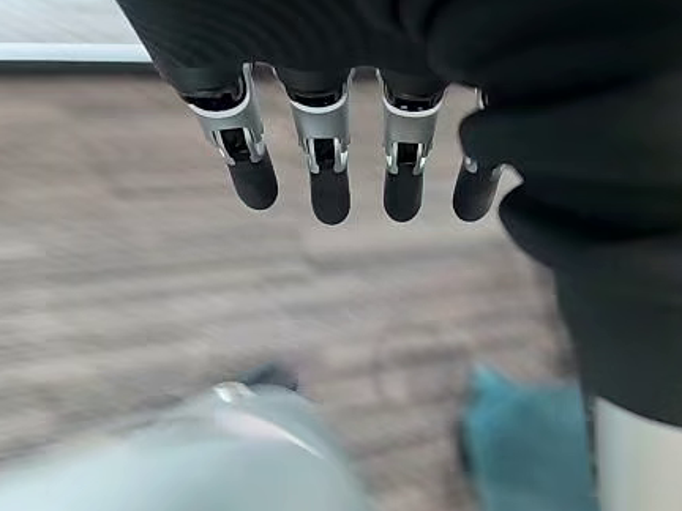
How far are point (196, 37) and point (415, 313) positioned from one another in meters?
0.628

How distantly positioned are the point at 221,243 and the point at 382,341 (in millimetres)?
256

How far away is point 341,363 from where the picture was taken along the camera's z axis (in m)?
0.636

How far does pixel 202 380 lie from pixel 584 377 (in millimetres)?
584

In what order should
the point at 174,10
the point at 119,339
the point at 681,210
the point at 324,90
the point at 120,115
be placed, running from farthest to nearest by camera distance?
the point at 120,115
the point at 119,339
the point at 324,90
the point at 174,10
the point at 681,210

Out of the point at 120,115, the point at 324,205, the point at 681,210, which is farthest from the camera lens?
the point at 120,115

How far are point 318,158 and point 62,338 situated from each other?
0.548 meters

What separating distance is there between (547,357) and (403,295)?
22.9 centimetres

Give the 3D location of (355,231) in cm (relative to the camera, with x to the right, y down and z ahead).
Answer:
(2.2, -3.4, 73.3)

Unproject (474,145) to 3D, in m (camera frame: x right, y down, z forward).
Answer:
(0.018, -0.015, 0.070)

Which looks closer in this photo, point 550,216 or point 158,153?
point 550,216

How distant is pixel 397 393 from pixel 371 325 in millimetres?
98

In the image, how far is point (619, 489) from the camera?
70 millimetres

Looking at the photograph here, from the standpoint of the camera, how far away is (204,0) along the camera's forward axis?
77 mm

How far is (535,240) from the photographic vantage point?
67mm

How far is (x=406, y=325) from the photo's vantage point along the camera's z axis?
67.7 cm

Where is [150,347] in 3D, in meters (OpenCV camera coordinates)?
(-0.233, 0.115, 0.607)

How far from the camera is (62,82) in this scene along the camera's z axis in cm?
75.7

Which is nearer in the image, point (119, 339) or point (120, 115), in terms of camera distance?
point (119, 339)

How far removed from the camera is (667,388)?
0.059 meters

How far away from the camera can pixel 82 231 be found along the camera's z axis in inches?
26.12

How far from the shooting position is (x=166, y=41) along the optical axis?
8.8 cm

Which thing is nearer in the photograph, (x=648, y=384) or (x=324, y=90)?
(x=648, y=384)
